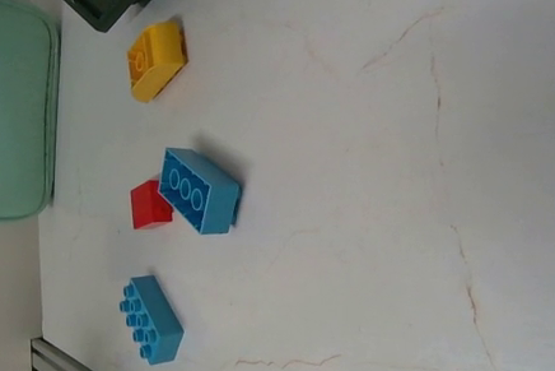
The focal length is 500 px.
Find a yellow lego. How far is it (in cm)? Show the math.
Location: (155, 58)
Edge pixels: (153, 26), (160, 90)
Span in pixels = sqrt((160 - 153)^2 + (90 - 26)^2) = 64 px
Actual span ≈ 4.5 cm
Distance from the camera = focal length * actual span / span in pixels = 500 * 4.5 / 64 = 35.2 cm
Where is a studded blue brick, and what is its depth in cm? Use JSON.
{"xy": [195, 186], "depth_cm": 30.0}
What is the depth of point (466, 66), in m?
0.181
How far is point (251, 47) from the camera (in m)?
0.285
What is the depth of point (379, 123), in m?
0.213
